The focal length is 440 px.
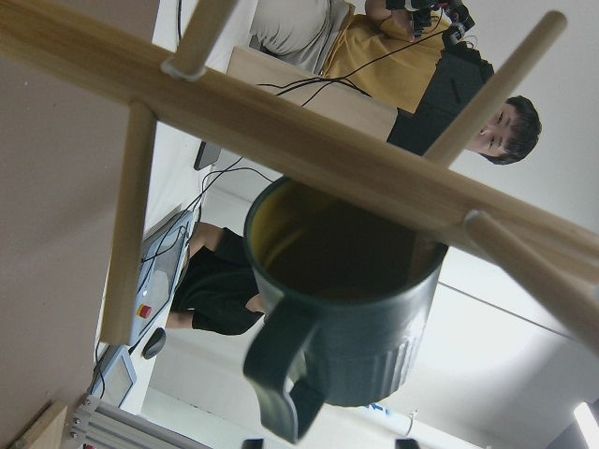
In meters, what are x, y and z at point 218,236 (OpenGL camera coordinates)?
(-0.321, -0.036, -1.717)

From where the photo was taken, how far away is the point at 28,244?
1.101 ft

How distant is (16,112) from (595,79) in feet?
8.149

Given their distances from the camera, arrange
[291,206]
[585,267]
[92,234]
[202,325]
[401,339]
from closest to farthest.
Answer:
[585,267], [401,339], [291,206], [92,234], [202,325]

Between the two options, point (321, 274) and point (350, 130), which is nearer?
point (350, 130)

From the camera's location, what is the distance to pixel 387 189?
145mm

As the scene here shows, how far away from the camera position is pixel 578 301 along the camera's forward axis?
0.104 m

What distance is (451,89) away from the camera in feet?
3.068

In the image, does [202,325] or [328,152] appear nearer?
[328,152]

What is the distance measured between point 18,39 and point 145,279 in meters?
0.827

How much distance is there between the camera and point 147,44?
5.76 inches

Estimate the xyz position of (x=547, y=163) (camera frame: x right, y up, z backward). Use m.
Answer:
(1.284, 0.332, -2.259)

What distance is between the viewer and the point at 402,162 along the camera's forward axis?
0.477ft

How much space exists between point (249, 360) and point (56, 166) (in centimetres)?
26.8

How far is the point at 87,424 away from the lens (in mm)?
588

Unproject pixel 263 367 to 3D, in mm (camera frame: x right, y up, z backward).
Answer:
(-12, -44, -137)

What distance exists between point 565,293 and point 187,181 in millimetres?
1002

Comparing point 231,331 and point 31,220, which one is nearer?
point 31,220

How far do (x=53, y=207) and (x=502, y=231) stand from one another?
338 millimetres

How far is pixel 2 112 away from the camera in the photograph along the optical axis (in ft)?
0.838

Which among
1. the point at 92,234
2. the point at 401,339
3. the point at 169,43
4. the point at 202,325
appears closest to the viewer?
the point at 401,339

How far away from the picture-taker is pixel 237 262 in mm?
1739
